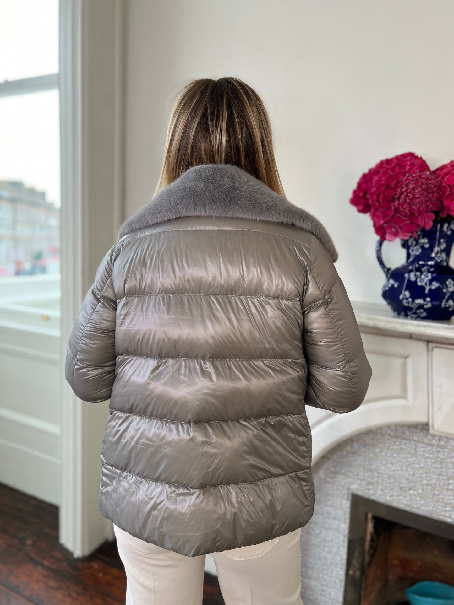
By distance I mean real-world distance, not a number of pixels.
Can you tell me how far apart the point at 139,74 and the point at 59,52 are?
1.01 ft

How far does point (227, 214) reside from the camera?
2.55 ft

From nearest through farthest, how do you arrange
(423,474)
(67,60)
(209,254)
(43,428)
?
(209,254)
(423,474)
(67,60)
(43,428)

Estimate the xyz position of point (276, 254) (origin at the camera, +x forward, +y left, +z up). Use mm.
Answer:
(781, -86, 85)

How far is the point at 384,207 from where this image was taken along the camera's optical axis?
115 cm

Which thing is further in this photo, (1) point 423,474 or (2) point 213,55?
(2) point 213,55

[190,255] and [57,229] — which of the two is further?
[57,229]

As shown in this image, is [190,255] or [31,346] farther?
[31,346]

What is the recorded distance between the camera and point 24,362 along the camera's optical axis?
213 cm

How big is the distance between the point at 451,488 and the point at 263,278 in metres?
0.93

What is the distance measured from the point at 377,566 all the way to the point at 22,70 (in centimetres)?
249

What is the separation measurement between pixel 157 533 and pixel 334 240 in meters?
1.03

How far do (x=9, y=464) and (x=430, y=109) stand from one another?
7.63ft

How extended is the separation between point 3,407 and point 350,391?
1984 mm

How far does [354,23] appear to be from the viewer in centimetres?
135

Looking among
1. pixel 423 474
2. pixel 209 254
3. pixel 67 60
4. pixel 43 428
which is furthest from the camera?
pixel 43 428

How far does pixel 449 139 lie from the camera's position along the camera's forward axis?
125cm

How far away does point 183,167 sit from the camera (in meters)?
0.90

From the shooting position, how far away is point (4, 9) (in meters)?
2.05

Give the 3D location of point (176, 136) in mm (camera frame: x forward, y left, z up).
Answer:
(886, 100, 332)

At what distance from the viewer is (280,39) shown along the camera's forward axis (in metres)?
1.48

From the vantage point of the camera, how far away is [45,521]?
1952mm

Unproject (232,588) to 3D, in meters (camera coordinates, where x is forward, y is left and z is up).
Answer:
(0.93, -0.01, -0.60)
